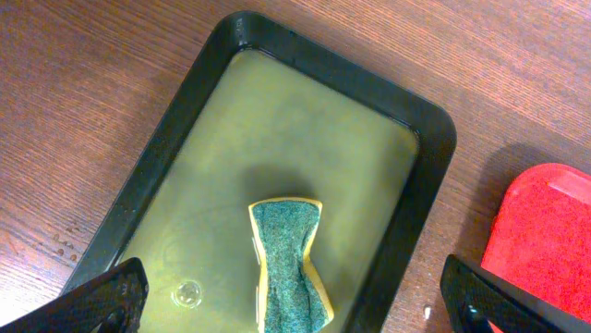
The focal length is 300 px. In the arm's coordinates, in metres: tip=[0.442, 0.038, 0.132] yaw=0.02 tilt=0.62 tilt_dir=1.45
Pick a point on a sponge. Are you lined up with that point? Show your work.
Sponge: pixel (294, 309)
Spot straight below the gripper: (279, 241)
Error right in the image ≈ 0.011 m
Error up in the image ≈ -0.043 m
Image right, in the arm's axes = (cos(yaw), sin(yaw)) = (cos(0.02), sin(0.02)) = (1.000, 0.020)
Image up, in the arm's axes = (-sin(yaw), cos(yaw)) = (-0.020, 1.000)
Move = error right · image right + error up · image up = 0.011 · (1.000, 0.020) + (-0.043) · (-0.020, 1.000) = (0.012, -0.043) m
New position = tip + move = (0.442, 0.038) + (0.012, -0.043) = (0.454, -0.005) m
Length of the move = √(0.012² + (-0.043)²) = 0.045 m
Lined up (within 0.02 m)? 0.045 ≥ 0.02, so no
